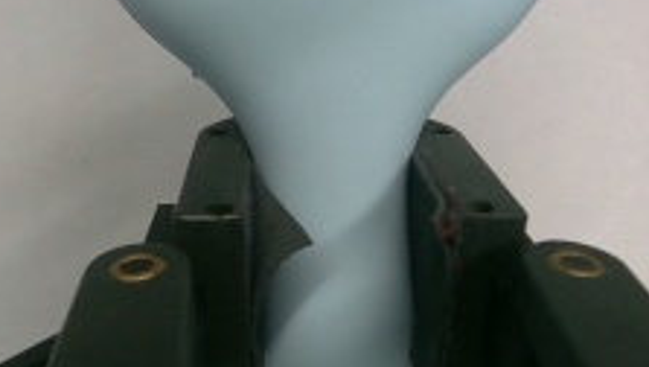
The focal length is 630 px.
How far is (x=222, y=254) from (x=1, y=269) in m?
0.108

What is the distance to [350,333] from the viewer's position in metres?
0.084

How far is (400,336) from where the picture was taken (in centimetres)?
8.7

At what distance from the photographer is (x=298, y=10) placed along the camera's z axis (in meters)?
0.079

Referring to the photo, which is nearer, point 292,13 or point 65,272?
point 292,13

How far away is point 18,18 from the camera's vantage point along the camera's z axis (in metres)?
0.178

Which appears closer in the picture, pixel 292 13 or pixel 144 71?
pixel 292 13

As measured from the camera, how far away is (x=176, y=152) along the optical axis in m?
0.173

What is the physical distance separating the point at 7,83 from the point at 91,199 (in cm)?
4.2

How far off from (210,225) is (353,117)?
0.079ft

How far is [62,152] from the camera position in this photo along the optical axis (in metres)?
0.167

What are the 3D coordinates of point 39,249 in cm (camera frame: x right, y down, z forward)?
(-7.3, 1.7, 15.8)

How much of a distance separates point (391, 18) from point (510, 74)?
0.132 meters

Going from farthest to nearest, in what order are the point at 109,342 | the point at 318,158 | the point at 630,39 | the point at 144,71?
the point at 630,39
the point at 144,71
the point at 318,158
the point at 109,342

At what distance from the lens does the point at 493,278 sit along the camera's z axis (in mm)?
76

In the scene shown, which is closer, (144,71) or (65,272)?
(65,272)

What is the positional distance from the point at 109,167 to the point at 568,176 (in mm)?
134

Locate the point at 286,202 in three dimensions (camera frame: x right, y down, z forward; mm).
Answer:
(-5, 3, 88)

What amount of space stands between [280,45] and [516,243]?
0.038 meters

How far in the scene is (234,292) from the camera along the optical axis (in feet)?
0.247

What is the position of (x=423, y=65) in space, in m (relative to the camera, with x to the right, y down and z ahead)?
(0.013, -0.015, 0.084)

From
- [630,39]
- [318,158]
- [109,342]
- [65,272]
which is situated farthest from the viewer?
[630,39]

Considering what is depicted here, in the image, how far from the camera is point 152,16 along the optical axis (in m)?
0.080
